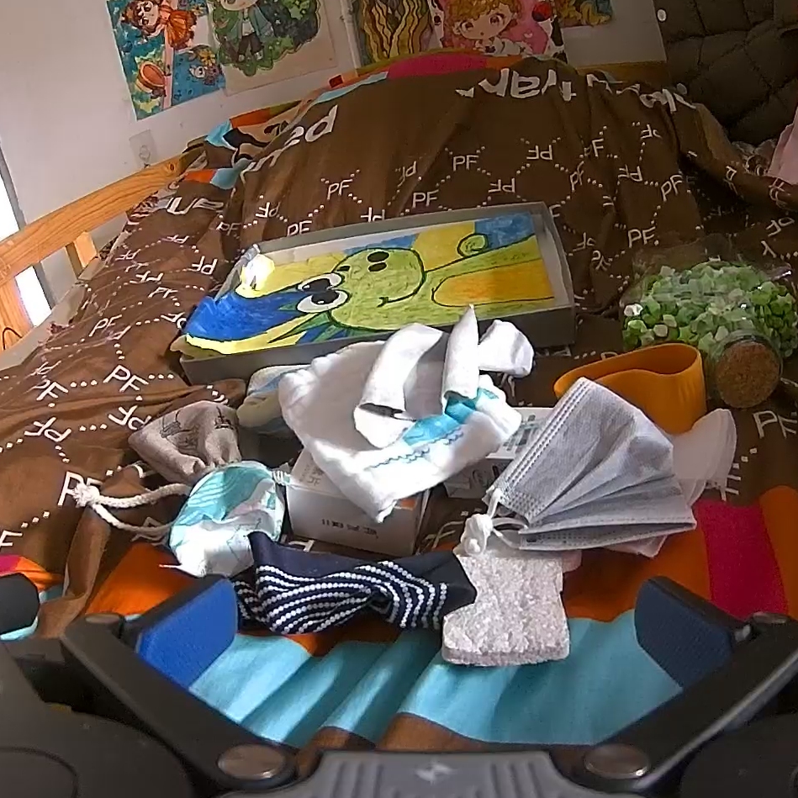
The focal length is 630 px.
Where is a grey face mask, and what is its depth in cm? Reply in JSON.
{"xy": [594, 482], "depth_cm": 30.3}
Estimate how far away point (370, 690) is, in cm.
25.3
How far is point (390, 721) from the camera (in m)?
0.240
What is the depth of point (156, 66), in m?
1.179
